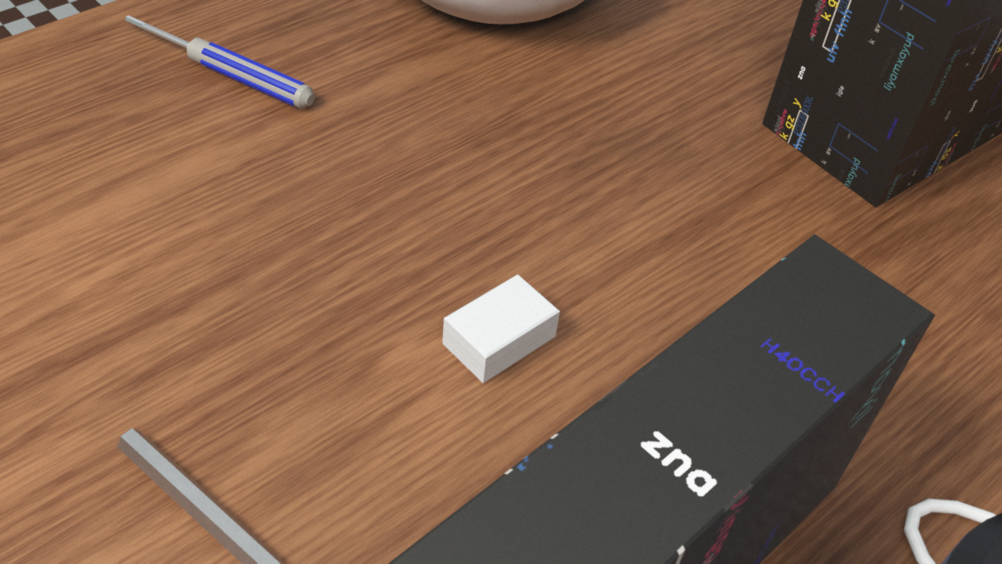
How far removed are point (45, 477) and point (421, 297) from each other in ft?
0.438

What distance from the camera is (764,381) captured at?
0.248 metres

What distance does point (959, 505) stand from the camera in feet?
1.064

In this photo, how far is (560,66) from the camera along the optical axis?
1.548 feet

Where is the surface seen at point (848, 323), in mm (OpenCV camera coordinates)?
(87, 10, 262)

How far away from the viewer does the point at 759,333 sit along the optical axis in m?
0.258

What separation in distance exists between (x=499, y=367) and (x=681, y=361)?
0.107 metres

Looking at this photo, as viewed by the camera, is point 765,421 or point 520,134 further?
point 520,134

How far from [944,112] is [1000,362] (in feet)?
0.323

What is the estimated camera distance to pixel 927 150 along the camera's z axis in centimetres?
41.7

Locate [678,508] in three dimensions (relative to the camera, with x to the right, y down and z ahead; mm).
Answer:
(38, 48, 222)

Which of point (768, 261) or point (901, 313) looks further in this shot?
point (768, 261)

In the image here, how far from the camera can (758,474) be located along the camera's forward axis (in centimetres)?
23.0

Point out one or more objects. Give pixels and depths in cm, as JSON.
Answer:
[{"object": "block", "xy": [500, 328], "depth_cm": 34.5}]

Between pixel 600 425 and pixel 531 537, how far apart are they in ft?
0.108

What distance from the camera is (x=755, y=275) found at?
0.391 meters

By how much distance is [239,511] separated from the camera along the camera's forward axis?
1.012ft

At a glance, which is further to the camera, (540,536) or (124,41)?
(124,41)
